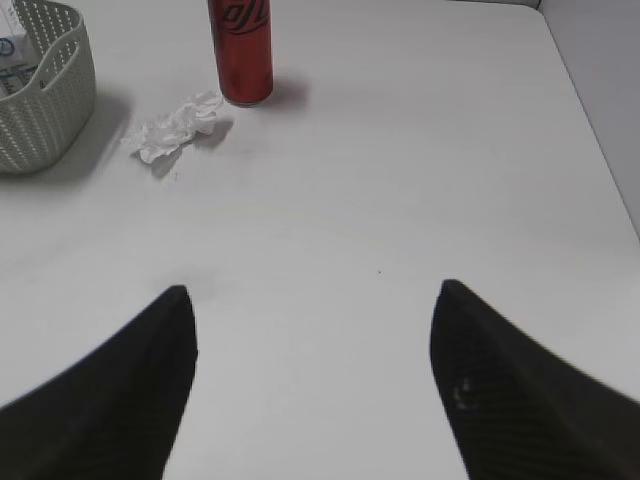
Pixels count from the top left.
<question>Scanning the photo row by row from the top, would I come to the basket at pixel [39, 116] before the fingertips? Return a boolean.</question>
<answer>True.</answer>
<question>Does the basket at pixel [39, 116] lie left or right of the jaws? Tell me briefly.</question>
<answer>To reach the basket at pixel [39, 116], the hand has to go left.</answer>
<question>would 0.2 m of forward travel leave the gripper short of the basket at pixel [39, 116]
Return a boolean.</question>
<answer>True</answer>
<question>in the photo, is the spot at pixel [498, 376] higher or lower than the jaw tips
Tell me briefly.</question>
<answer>In the photo, the spot at pixel [498, 376] appears lower than the jaw tips.</answer>
